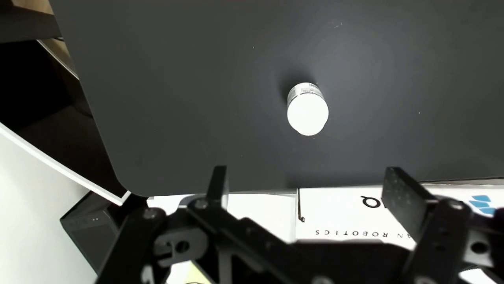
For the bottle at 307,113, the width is 55mm.
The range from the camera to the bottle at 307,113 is 381mm.
